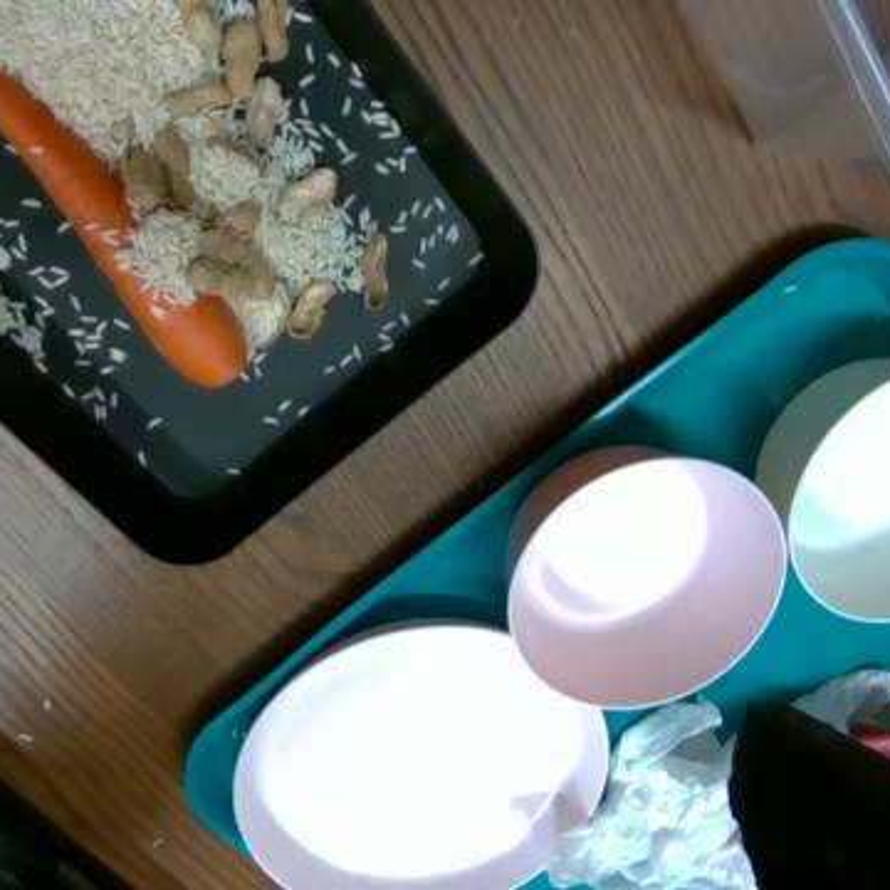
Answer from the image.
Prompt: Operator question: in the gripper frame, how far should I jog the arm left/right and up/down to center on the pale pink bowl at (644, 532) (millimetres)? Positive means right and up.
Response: (132, -122)

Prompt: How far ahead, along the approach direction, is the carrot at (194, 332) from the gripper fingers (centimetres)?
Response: 20.8

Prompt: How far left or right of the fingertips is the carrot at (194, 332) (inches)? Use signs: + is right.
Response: -2.2

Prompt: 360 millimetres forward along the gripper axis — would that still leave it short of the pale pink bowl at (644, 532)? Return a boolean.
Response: false

